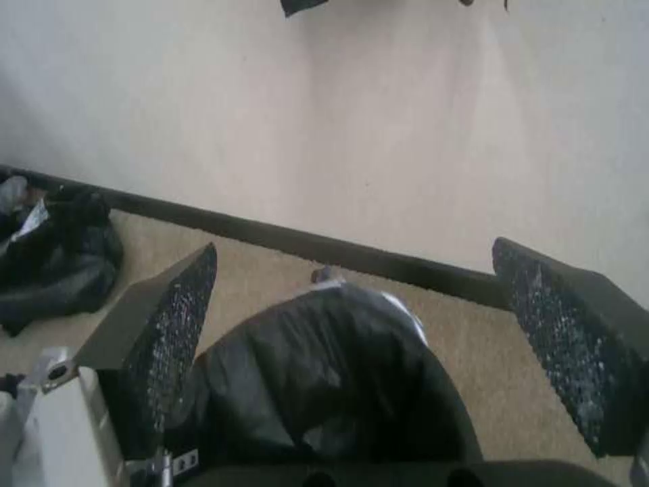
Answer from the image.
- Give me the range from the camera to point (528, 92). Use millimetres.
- 392 millimetres.
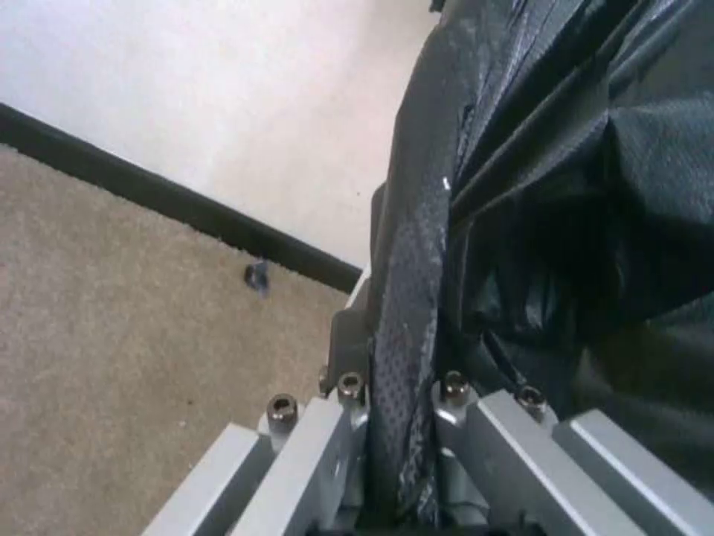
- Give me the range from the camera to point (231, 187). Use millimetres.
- 518 millimetres.
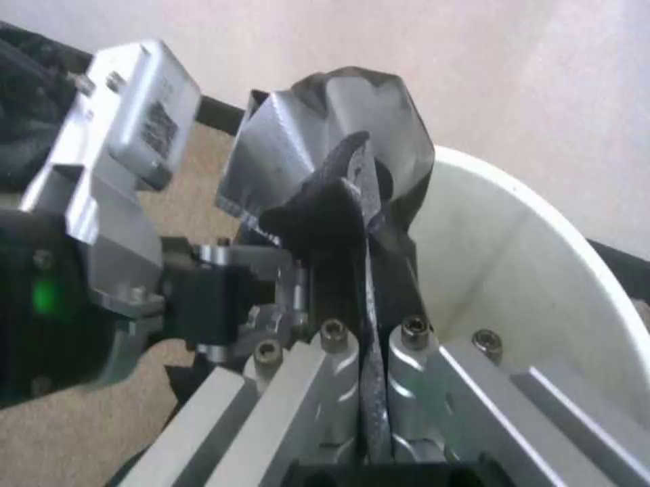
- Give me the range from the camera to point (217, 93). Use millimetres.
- 617 millimetres.
